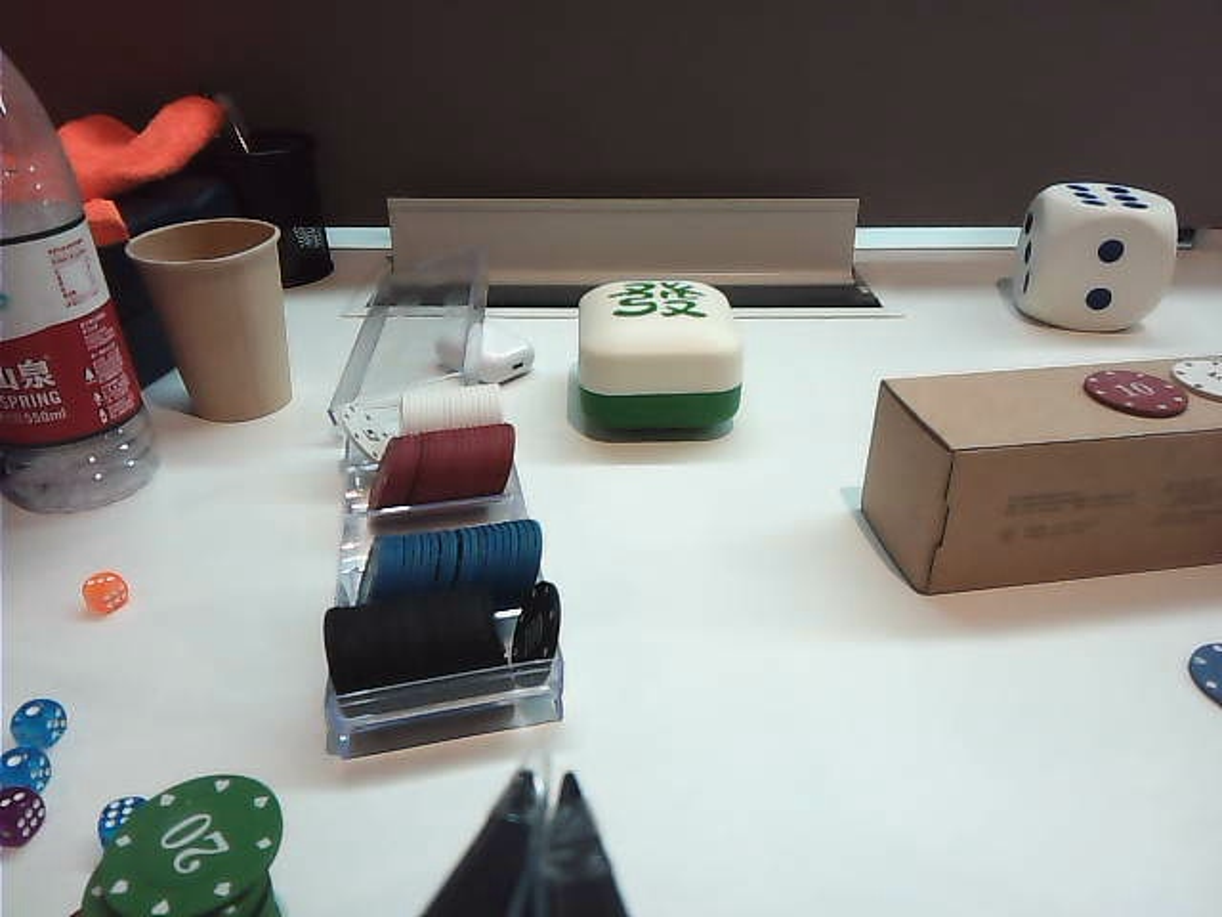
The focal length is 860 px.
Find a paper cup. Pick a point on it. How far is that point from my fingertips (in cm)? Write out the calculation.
Where the fingertips would meet: at (542, 808), depth ≈ 9.5 cm
Paper cup: at (216, 318), depth ≈ 44.4 cm
Forward = object depth − fingertip depth = 44.4 − 9.5 = 34.9 cm
Right of the fingertips ≈ -20.0 cm
Down from the fingertips ≈ -11.1 cm
Straight-line distance = √(forward² + right² + down²) = √(34.9² + (-20.0)² + (-11.1)²) = 41.7 cm
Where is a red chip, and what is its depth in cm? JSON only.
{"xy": [1137, 394], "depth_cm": 35.2}
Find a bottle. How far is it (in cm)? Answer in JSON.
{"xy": [60, 342], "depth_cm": 36.6}
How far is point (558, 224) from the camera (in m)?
0.680
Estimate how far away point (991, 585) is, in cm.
35.5
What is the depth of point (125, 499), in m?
0.414
